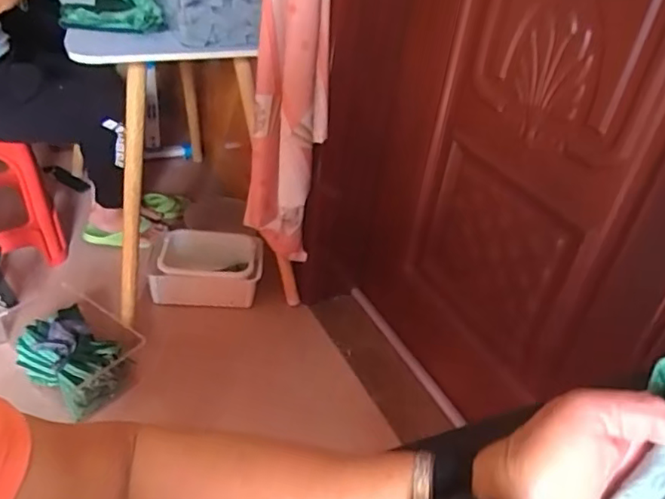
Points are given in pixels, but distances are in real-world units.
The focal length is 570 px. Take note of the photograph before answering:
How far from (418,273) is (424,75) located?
26.52 inches

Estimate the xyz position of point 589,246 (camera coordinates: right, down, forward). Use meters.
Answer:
(0.443, -0.006, 0.987)

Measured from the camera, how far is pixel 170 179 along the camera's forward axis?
2345 mm

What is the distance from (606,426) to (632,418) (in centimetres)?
1.2

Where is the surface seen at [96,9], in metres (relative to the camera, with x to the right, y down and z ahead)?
(-0.497, -0.507, 1.212)

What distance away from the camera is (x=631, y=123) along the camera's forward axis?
861 millimetres

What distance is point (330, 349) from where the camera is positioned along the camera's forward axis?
1557mm

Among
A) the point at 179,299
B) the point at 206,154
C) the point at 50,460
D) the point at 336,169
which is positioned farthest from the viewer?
the point at 206,154

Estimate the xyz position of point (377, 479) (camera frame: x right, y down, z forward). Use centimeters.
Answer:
(2.2, 11.4, 28.4)

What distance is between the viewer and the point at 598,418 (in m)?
0.262

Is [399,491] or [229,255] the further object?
[229,255]

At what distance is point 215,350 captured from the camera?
157.5 centimetres

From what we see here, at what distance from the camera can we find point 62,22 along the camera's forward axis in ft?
3.873

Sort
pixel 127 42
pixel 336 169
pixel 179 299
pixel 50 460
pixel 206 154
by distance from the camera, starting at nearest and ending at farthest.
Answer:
1. pixel 50 460
2. pixel 127 42
3. pixel 179 299
4. pixel 336 169
5. pixel 206 154

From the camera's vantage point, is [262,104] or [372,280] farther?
[372,280]

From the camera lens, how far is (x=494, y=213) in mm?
1175

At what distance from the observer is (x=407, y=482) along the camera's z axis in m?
0.279

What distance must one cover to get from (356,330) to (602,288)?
2.797ft

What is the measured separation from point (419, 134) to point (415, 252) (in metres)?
0.360

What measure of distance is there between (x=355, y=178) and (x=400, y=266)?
1.223ft

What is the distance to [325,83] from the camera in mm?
1207

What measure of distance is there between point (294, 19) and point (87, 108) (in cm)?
59.5

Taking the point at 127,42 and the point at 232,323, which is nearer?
the point at 127,42
